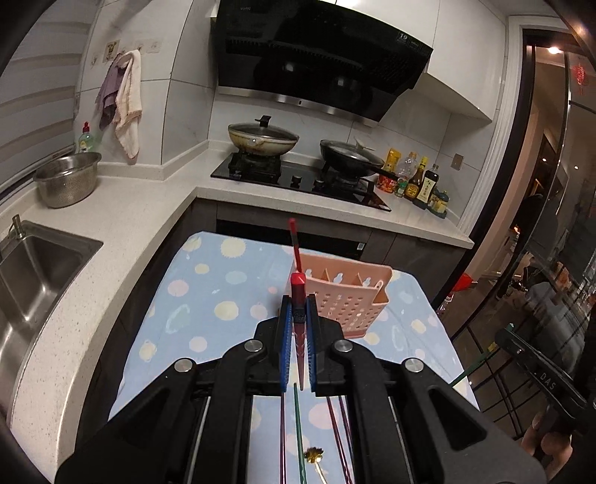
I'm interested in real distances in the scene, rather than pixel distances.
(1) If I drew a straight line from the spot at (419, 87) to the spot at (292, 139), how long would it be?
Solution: around 830 mm
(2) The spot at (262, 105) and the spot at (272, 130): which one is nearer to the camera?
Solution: the spot at (272, 130)
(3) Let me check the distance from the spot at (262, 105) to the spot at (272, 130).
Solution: around 337 mm
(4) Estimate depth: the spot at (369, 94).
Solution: around 946 mm
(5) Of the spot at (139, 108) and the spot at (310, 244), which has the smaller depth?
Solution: the spot at (139, 108)
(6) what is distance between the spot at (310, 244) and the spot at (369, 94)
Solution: around 816 mm
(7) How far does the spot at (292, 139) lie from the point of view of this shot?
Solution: around 913 mm
